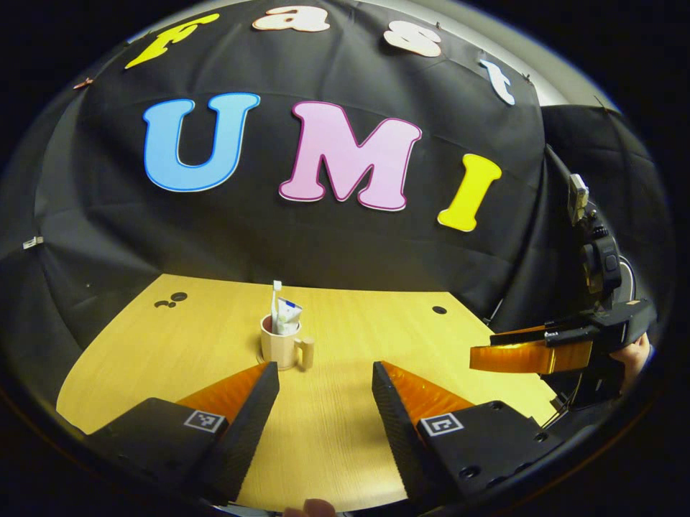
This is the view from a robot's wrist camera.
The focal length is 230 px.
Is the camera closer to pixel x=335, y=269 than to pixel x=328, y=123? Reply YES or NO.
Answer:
NO
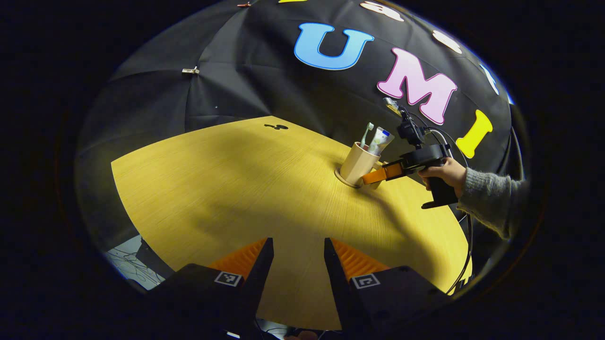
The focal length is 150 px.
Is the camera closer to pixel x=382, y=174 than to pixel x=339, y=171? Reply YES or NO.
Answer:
YES
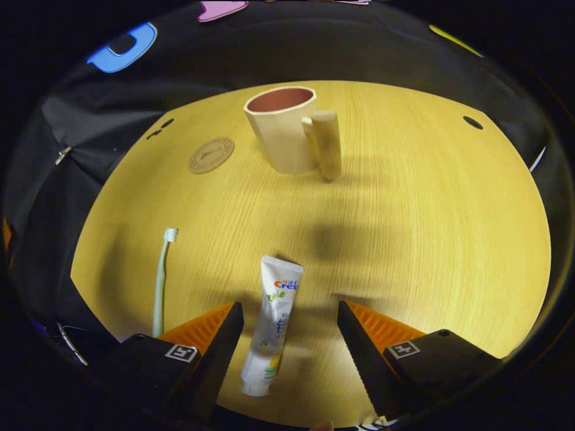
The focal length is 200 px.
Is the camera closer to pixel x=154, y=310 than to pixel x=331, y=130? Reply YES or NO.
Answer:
NO
